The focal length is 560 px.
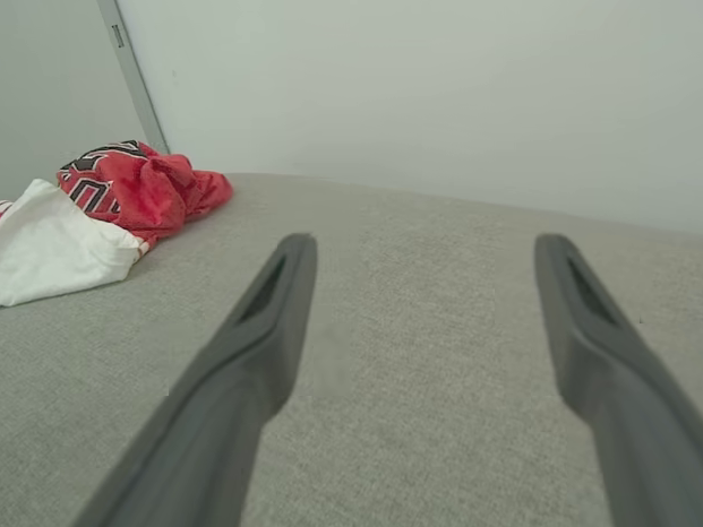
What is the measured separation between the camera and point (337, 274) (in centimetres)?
39.8

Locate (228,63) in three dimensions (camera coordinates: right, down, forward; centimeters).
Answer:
(-19.0, -31.0, 85.6)

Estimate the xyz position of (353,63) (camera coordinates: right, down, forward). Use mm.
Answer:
(2, -259, 701)

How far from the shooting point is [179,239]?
51.1 cm

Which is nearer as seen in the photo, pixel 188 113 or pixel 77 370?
pixel 77 370

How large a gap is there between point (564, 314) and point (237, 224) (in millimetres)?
456

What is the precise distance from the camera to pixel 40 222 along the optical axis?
48.2 cm

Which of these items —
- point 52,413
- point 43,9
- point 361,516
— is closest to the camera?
point 361,516

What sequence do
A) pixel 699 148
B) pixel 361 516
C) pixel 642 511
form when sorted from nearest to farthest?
pixel 642 511 < pixel 361 516 < pixel 699 148

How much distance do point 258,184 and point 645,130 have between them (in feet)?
1.344

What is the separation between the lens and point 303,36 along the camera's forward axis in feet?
2.400

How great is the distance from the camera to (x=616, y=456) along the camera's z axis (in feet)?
0.229

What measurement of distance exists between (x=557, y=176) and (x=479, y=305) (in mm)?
324

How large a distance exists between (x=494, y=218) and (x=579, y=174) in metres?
0.189

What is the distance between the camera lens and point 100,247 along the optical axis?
456 millimetres

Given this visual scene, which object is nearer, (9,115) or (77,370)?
(77,370)

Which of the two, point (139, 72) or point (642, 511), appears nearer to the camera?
point (642, 511)

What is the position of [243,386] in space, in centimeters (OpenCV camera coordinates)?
(-1.5, 1.7, 8.1)

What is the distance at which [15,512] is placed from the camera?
28.2cm

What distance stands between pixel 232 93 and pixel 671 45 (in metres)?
0.649

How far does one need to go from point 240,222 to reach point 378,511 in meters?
0.342

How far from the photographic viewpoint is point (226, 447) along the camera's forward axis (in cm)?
7.5

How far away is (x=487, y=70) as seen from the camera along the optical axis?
583 mm
